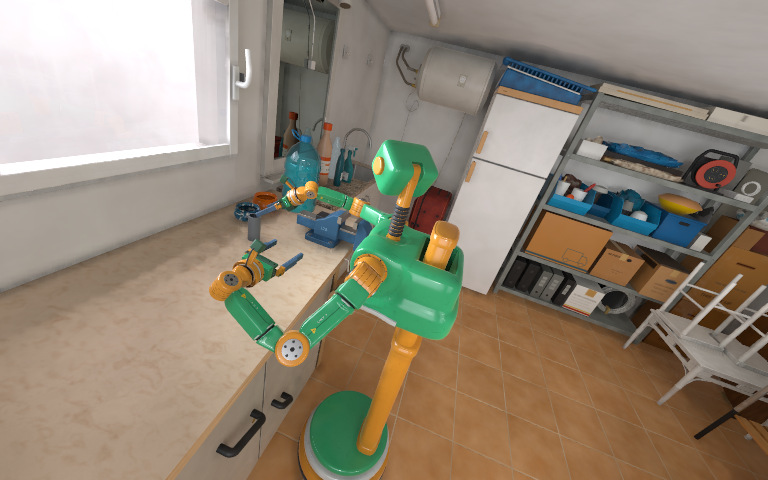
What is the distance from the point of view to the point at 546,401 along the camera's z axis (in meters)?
1.921

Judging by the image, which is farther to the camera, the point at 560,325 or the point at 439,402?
the point at 560,325

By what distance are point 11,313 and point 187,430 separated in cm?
56.5

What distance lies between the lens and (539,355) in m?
2.296

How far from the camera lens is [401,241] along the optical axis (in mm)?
852

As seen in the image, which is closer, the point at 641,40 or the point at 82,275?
the point at 82,275

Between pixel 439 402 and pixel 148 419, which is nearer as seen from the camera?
pixel 148 419

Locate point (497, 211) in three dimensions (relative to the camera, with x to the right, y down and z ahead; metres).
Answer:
(0.974, -0.244, 2.473)

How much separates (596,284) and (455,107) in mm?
2166

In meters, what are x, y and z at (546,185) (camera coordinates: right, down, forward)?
(1.516, -0.508, 2.689)

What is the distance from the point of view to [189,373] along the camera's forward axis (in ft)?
2.241

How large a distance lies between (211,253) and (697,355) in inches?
121.40

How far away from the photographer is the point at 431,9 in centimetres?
162.7

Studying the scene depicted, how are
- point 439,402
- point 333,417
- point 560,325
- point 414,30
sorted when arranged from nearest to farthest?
point 333,417 < point 439,402 < point 414,30 < point 560,325

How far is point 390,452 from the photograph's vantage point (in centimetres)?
142.4

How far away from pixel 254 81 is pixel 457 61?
1693 mm

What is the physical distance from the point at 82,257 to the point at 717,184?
3.658 m

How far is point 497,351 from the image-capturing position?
2219mm

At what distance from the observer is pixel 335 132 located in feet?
7.603

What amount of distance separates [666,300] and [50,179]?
12.403 feet

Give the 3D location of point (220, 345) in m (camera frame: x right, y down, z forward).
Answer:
(-0.434, 0.280, 0.765)

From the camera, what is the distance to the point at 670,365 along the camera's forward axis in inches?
102.24

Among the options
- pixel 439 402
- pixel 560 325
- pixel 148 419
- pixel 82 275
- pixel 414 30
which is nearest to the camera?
pixel 148 419
